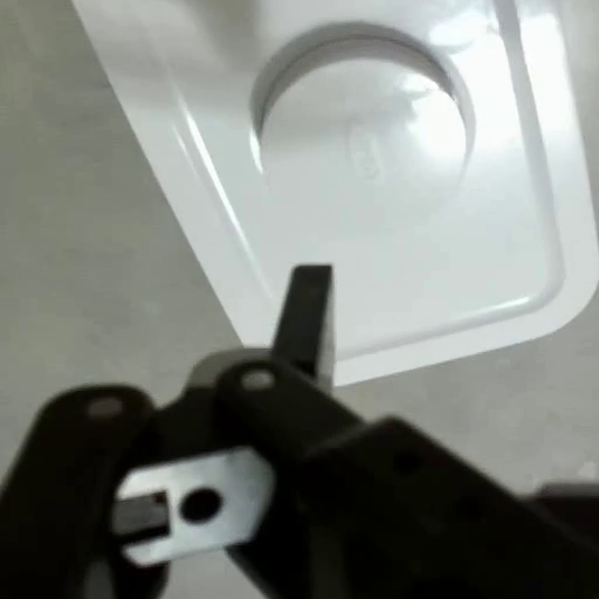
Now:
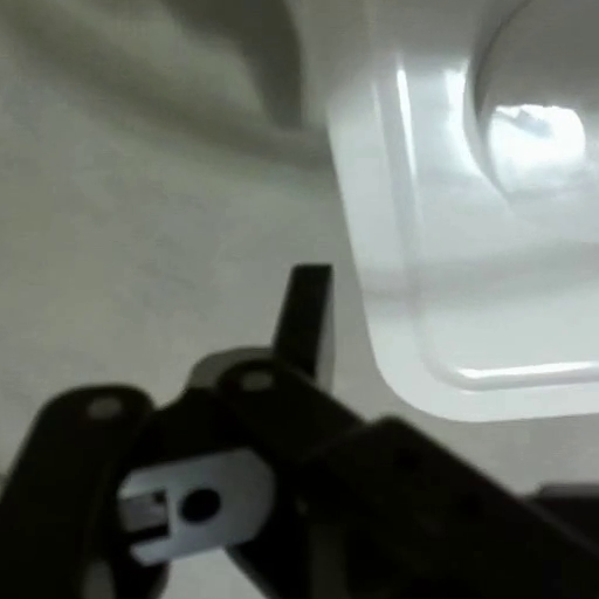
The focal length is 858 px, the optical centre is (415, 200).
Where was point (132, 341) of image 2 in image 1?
[93, 372]
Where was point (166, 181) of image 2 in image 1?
[84, 247]
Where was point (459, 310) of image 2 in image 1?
hidden
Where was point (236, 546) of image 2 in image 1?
on the gripper
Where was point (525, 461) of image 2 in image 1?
[429, 410]
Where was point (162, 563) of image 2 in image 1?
on the gripper
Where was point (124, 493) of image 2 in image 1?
on the gripper
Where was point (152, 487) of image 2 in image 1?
on the gripper
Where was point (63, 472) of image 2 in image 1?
on the gripper
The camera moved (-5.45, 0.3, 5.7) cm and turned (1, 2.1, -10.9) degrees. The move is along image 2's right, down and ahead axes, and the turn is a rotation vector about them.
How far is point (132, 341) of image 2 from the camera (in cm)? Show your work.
Match in image 1: (93, 372)
Lens distortion: small
Without the rotation = (93, 372) rotated by (-1, -2.1, 10.9) degrees = (27, 322)
Disparity in x = 27 − 132 = -105 px
Pixels from centre = 27 − 415 = -388 px
Depth = (focal length × move right − pixels from centre × move ahead) ÷ disparity = (858 × (-5.45) − (-388) × 5.7) ÷ (-105) = (-4676.1 − (-2211.6)) ÷ (-105) = -2464.5 ÷ (-105) = 23.5 cm
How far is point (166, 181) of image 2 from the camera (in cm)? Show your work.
Match in image 1: (84, 247)
Lens distortion: small
Without the rotation = (84, 247) rotated by (-1, -2.1, 10.9) degrees = (43, 195)
Disparity in x = 43 − 166 = -123 px
Pixels from centre = 43 − 415 = -372 px
Depth = (focal length × move right − pixels from centre × move ahead) ÷ disparity = (858 × (-5.45) − (-372) × 5.7) ÷ (-123) = (-4676.1 − (-2120.4)) ÷ (-123) = -2555.7 ÷ (-123) = 20.8 cm
